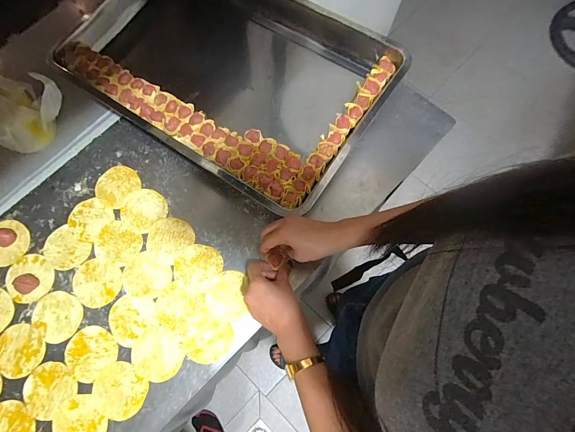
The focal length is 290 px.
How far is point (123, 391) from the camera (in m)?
0.461
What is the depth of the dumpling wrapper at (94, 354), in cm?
47.9
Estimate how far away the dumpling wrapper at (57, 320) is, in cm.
49.6
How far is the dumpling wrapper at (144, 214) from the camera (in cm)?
53.9
